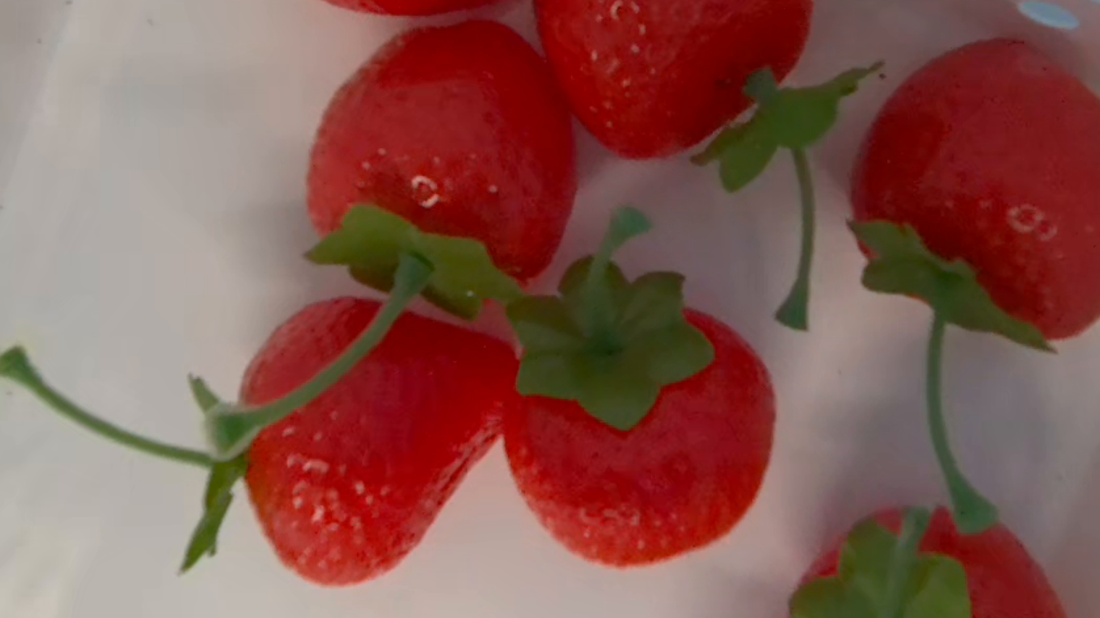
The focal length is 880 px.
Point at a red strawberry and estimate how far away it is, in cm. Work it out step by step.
Pixel: (638, 421)
Endpoints: (534, 298), (726, 533)
Span in the image = √((726 - 534)² + (533 - 298)²) = 303 px
Physical span ≈ 4.0 cm
Depth = focal length · physical span / span in the image = 880 · 4.0 / 303 = 11.6 cm
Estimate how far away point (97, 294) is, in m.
0.15
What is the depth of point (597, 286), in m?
0.12
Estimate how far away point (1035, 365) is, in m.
0.14
